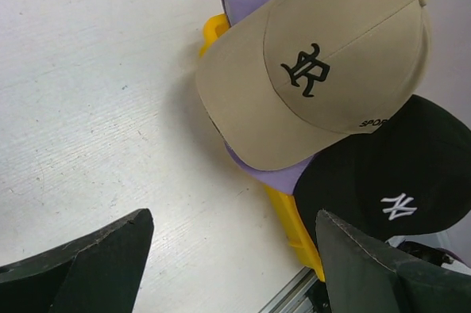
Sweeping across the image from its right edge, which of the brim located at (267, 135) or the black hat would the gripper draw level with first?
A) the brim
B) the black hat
B)
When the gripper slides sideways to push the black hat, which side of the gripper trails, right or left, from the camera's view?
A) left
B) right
A)
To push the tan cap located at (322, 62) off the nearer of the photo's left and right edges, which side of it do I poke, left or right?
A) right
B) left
B)
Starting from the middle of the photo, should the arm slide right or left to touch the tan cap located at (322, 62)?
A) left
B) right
B)
